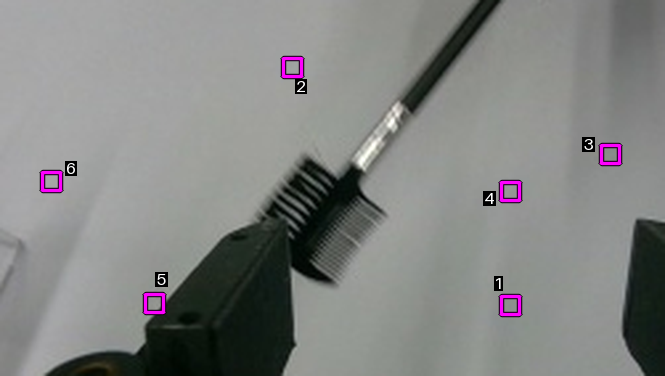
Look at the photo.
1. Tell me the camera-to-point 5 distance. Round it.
Point 5 sits about 9 in away.
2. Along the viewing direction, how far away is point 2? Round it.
It's about 11 in away.
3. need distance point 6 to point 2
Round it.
Straight line: 5 in.
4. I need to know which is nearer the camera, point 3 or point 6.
Point 3, it seems.
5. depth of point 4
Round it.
I'd estimate 9 in.
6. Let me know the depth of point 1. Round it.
It's 8 in away.
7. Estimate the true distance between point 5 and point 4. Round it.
That's roughly 6 in.
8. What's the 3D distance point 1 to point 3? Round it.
About 3 in.
